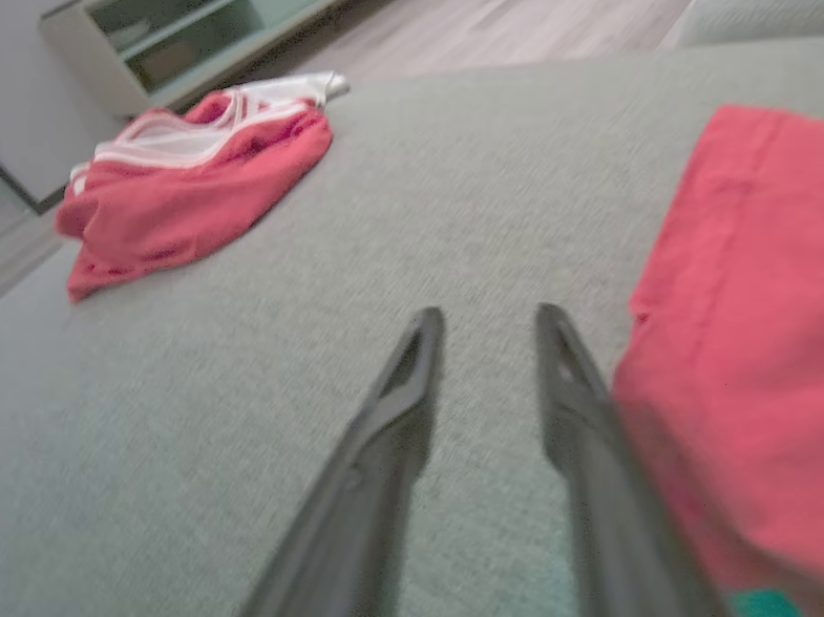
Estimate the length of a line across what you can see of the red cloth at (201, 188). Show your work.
True span ≈ 17.1 cm
Edges: (69, 235), (328, 145)
Apparent span = √((328 − 69)² + (235 − 145)²) = 274 px
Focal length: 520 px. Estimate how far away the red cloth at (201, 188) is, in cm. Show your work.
Distance from the camera = focal length × true span / apparent span = 520 × 17.1 / 274 = 32.5 cm
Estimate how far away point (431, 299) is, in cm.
20.8
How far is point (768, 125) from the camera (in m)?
0.14
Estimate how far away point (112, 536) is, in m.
0.19
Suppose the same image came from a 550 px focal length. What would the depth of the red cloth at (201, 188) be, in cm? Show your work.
Distance from the camera = focal length × true span / apparent span = 550 × 17.1 / 274 = 34.3 cm
